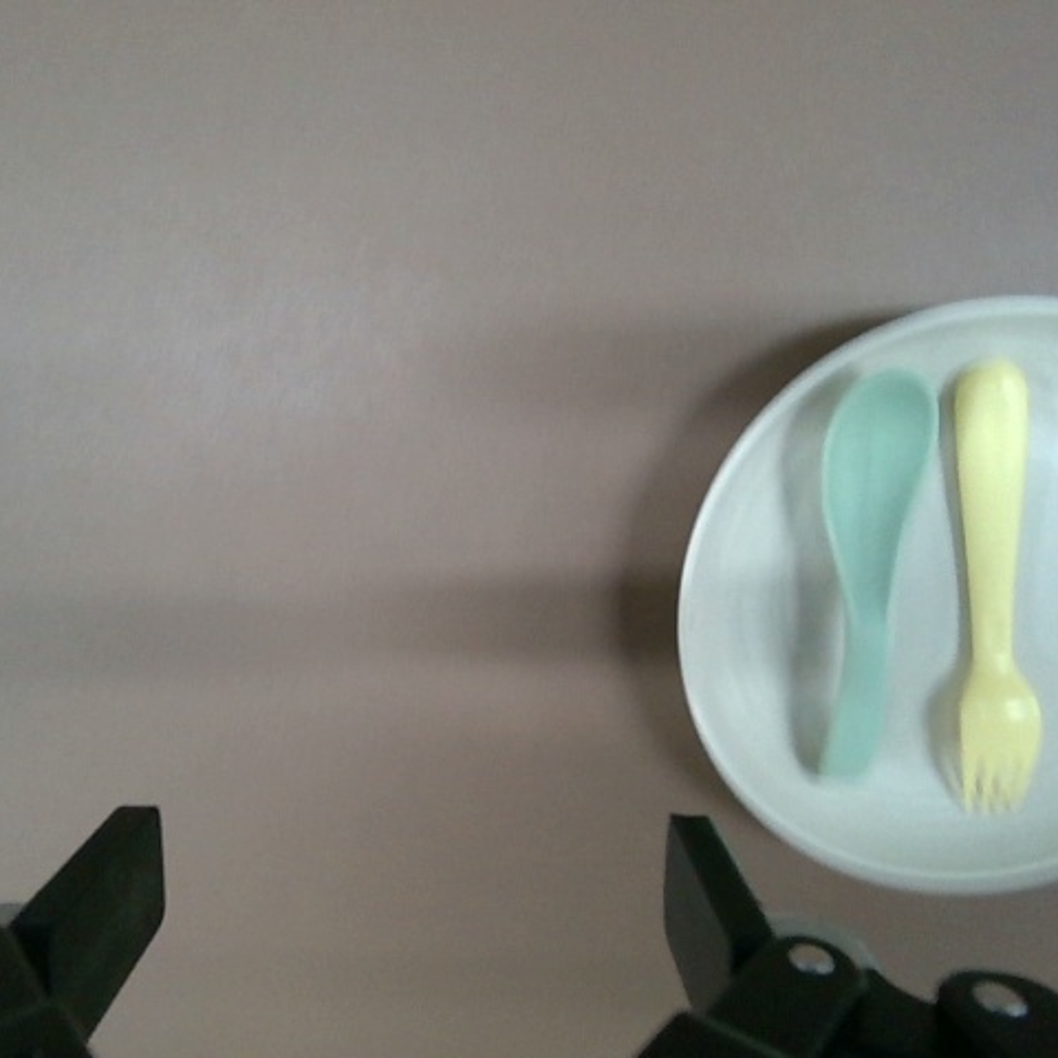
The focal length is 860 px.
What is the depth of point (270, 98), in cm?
28.0
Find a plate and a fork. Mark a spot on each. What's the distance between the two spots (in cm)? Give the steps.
Plate: pixel (759, 596), depth ~ 30.4 cm
Fork: pixel (999, 710), depth ~ 30.0 cm
Gap in the image plane ~ 9.3 cm
Depth gap = 30.4 - 30.0 = 0.4 cm
Straight-line distance = sqrt(gap in the image plane**2 + depth gap**2) = sqrt(9.3**2 + 0.4**2) = 9.3 cm
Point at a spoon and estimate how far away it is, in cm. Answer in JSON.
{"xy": [882, 435], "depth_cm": 27.9}
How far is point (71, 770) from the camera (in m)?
0.332
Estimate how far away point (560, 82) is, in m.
0.275
